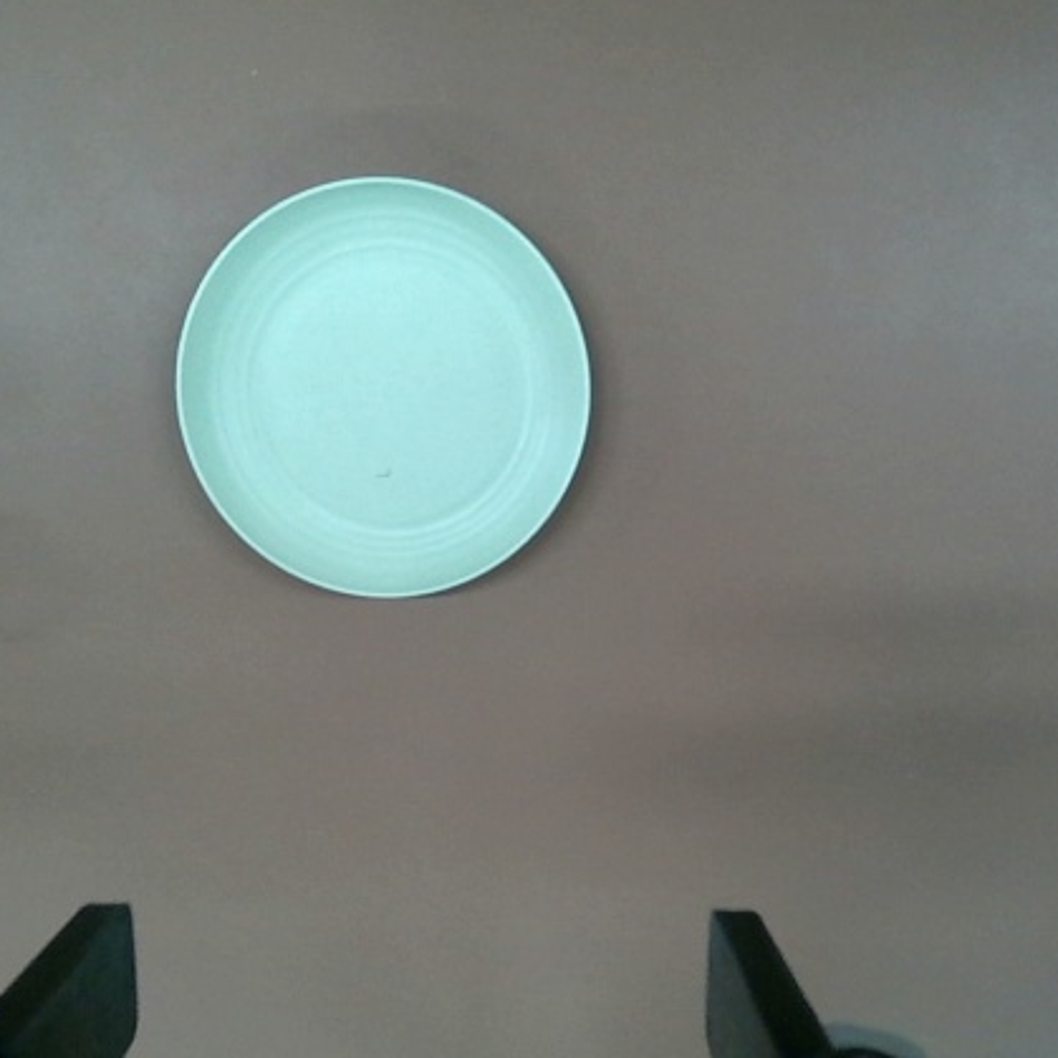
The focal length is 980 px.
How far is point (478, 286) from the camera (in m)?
0.541
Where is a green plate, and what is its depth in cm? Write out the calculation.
Position in the image: (385, 377)
Edges: (383, 180), (383, 594)
Apparent span = 594 - 180 = 414 px
True span ≈ 22.6 cm
Distance = focal length × true span / apparent span = 980 × 22.6 / 414 = 53.5 cm
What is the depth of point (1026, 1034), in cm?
62.9
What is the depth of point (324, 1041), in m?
0.640
